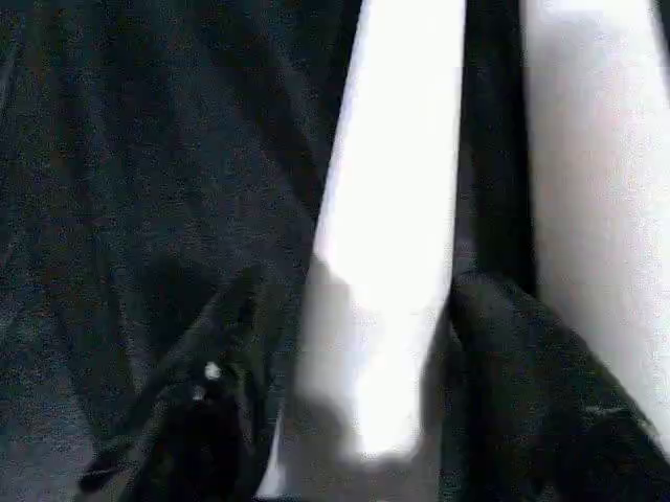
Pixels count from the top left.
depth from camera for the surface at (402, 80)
The depth is 11.9 cm.
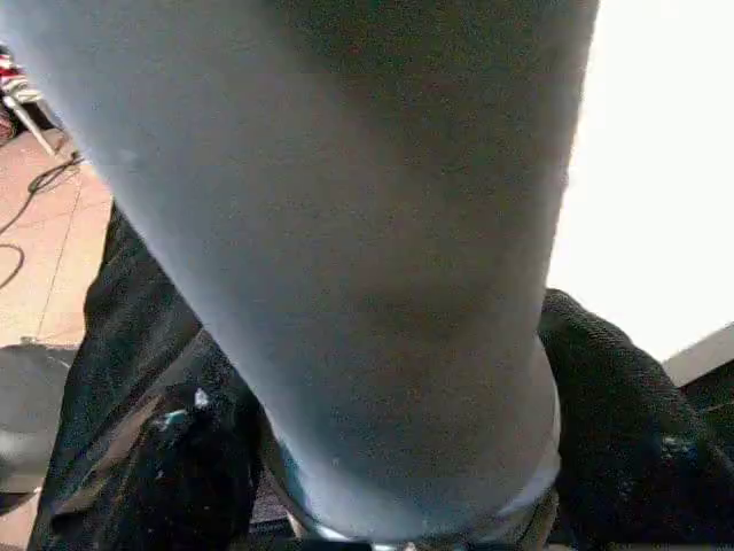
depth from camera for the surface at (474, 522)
The depth is 7.4 cm.
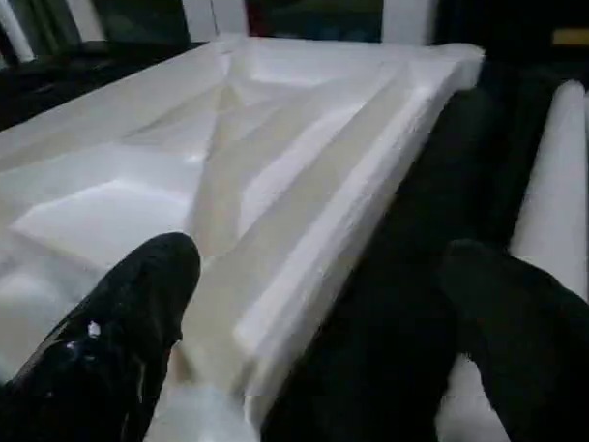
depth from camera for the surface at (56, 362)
The depth is 6.0 cm.
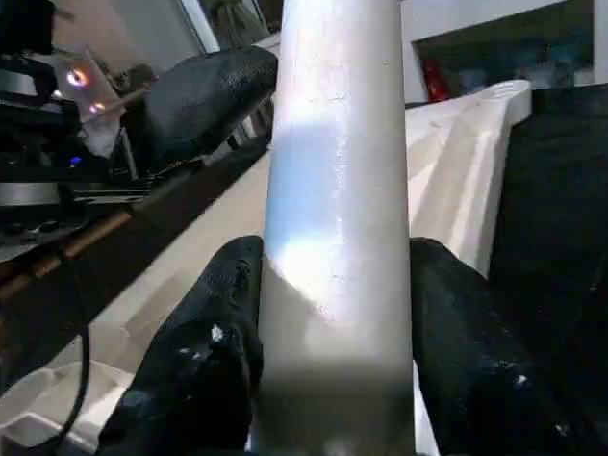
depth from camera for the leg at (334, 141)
The depth is 9.4 cm.
